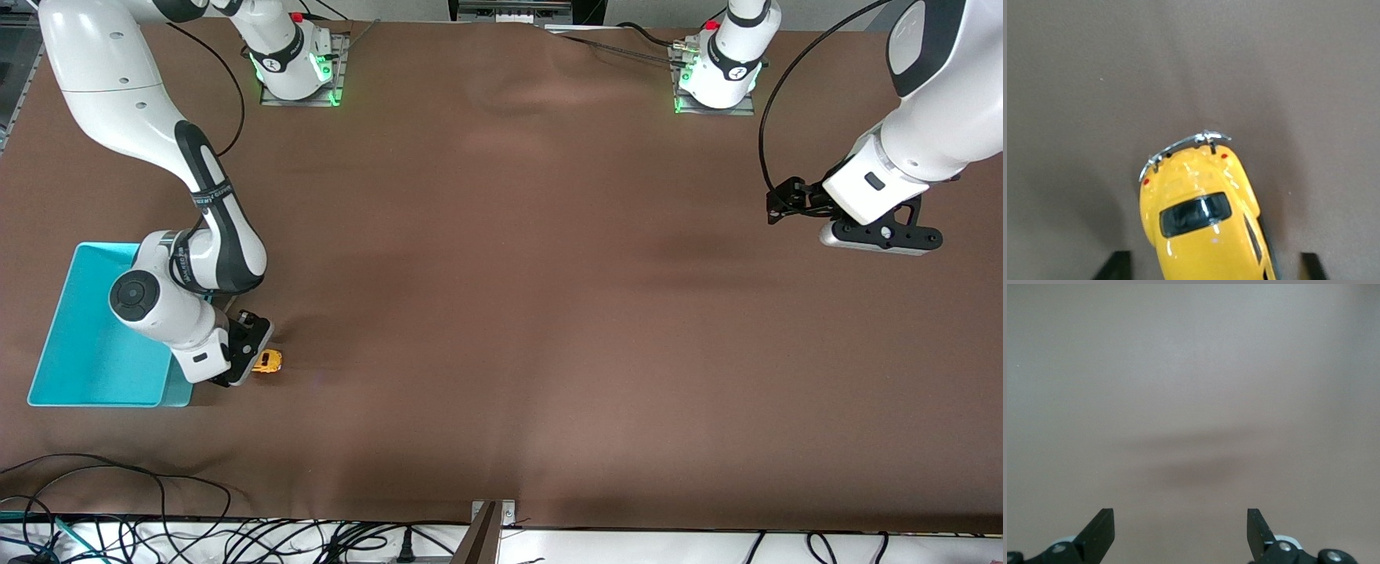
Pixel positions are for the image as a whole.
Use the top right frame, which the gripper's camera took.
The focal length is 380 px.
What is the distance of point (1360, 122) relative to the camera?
161 millimetres

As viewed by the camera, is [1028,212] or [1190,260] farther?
[1028,212]

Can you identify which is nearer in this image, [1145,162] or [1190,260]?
[1190,260]

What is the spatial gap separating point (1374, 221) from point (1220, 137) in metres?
0.082

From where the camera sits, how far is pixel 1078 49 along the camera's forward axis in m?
0.164

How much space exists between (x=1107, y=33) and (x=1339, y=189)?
12.2cm

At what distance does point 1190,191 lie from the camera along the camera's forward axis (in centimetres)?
14.3

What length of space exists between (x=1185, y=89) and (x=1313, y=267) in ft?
0.287

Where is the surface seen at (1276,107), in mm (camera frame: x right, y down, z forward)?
(36, -14, 163)

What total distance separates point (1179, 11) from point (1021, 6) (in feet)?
0.211

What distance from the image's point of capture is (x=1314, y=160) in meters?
0.165

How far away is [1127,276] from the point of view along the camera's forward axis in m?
0.157

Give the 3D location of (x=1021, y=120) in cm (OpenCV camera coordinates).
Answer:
(-7.2, -0.9, 16.9)

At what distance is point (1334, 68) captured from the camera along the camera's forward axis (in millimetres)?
159

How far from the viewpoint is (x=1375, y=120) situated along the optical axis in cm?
16.1

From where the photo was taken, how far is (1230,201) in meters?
0.142

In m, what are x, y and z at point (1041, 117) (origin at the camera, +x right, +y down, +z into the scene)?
(-0.063, -0.009, 0.168)

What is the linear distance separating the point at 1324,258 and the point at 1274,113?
72 mm

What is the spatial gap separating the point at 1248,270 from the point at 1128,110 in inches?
3.22

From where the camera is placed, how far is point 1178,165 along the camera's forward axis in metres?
0.152

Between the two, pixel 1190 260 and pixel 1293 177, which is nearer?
pixel 1190 260
